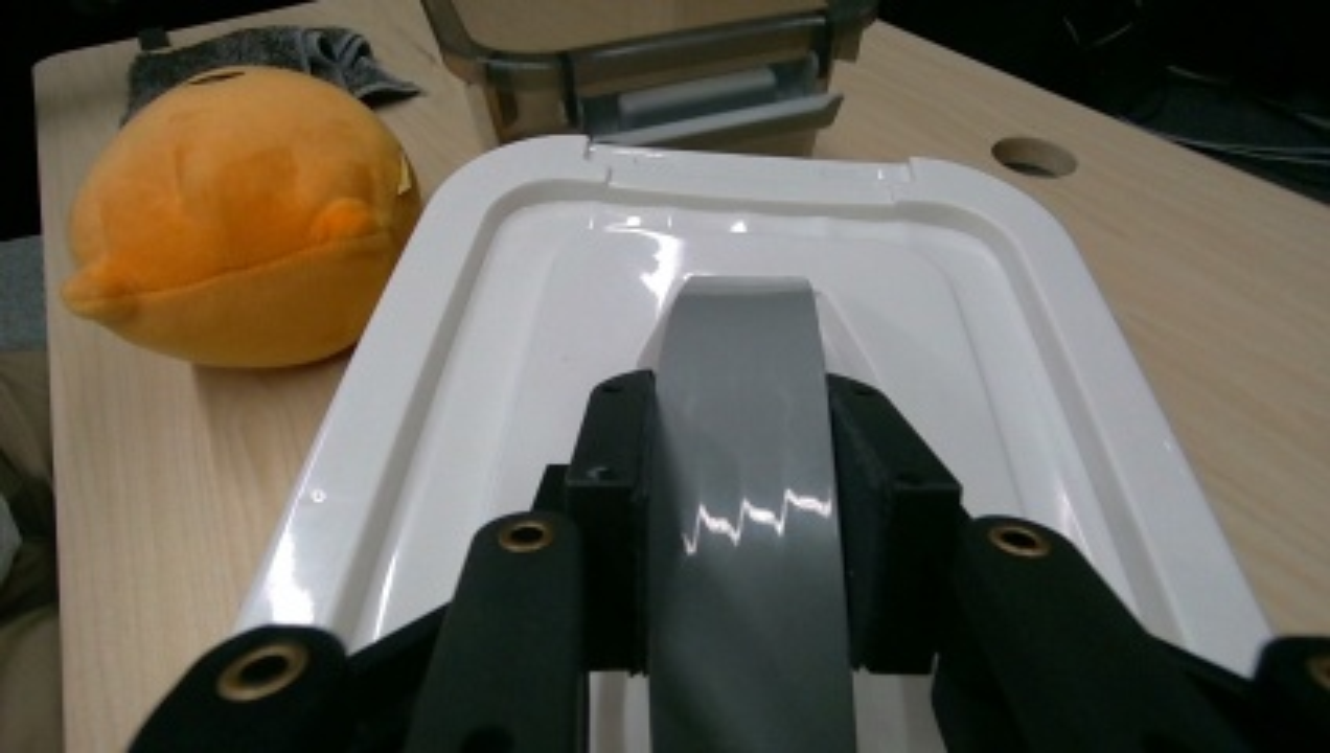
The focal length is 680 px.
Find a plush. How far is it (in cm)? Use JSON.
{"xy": [246, 211], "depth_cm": 24.2}
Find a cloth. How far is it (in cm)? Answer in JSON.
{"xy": [324, 51], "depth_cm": 45.5}
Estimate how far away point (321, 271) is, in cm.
25.5
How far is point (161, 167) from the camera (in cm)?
24.5
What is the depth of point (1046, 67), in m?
1.611
